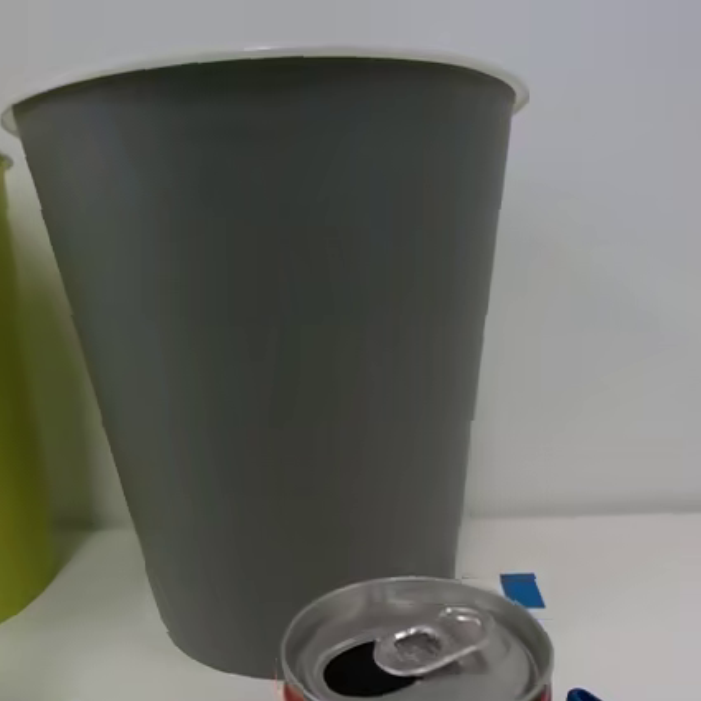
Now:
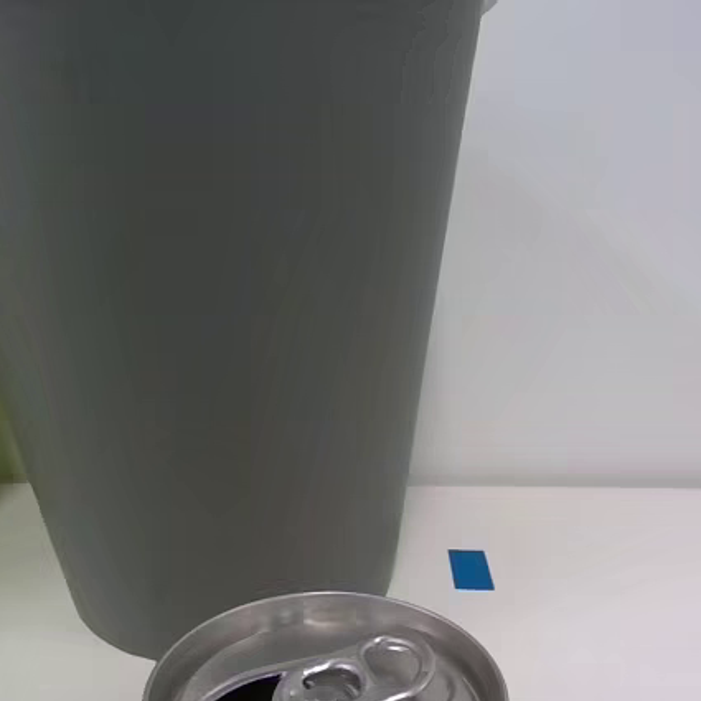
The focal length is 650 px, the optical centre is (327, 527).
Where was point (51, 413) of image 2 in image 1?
[163, 461]
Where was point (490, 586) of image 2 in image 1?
[541, 604]
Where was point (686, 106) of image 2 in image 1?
[694, 170]
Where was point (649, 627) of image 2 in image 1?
[694, 637]
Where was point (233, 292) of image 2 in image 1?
[319, 355]
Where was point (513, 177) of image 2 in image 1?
[542, 239]
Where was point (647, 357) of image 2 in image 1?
[676, 391]
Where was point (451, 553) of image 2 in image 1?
[503, 577]
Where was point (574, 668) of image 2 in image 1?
[626, 674]
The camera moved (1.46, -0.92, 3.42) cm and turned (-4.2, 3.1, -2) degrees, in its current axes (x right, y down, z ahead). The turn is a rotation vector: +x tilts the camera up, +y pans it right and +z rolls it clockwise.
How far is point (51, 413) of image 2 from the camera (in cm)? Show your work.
Same point in image 1: (163, 461)
Lens distortion: small
Corrected for the turn = (163, 461) rotated by (4.2, -3.1, 2) degrees = (126, 405)
Shift in x = 126 - 51 = 75 px
Pixels from centre = 126 - 327 = -201 px
Depth = (focal length · move right - pixels from centre · move ahead) / shift = (650 · 1.46 - (-201) · 3.42) / 75 = (949 - (-687.42)) / 75 = 1636.42 / 75 = 21.8 cm
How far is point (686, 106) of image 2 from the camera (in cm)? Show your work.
Same point in image 1: (694, 170)
Lens distortion: small
Corrected for the turn = (694, 170) rotated by (4.2, -3.1, 2) degrees = (677, 130)
Shift in y = 130 - 106 = 24 px
Pixels from centre = 130 - 527 = -397 px
Depth = (focal length · move down - pixels from centre · move ahead) / shift = (650 · (-0.92) - (-397) · 3.42) / 24 = (-598 - (-1357.74)) / 24 = 759.74 / 24 = 31.7 cm
